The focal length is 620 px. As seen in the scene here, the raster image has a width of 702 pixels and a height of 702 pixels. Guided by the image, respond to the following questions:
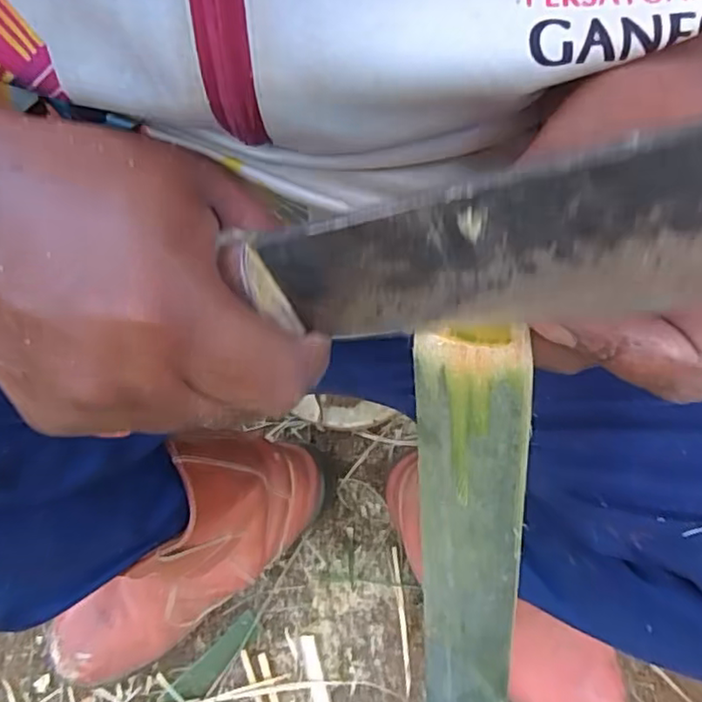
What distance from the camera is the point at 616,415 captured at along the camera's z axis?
0.280 m

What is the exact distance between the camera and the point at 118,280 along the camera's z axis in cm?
15.4

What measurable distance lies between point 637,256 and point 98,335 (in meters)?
0.130

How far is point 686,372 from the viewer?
15.8 cm

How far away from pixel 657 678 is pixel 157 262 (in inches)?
25.35

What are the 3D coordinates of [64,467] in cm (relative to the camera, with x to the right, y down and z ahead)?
(-15.7, 6.1, 34.8)

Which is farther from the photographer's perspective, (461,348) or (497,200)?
(461,348)

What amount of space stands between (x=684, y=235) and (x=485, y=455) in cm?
9.4

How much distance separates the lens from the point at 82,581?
0.415 meters

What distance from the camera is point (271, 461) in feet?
1.788

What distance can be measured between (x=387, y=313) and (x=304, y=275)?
0.084 feet

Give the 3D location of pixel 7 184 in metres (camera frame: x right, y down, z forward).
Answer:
(-0.092, -0.046, 0.163)

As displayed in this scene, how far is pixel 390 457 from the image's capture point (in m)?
0.667

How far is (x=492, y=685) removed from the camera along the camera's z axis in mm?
270

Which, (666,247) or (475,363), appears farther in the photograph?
(475,363)

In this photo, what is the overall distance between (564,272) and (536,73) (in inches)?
2.21

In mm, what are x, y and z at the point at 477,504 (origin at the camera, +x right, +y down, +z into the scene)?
(42, 49, 207)

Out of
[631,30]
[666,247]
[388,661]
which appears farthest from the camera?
[388,661]

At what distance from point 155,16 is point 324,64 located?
0.043 metres

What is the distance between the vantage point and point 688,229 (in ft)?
0.407

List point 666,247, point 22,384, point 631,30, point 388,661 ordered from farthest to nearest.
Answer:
point 388,661, point 22,384, point 631,30, point 666,247

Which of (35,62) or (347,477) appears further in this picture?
(347,477)

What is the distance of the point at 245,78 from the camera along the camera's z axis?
0.511 ft
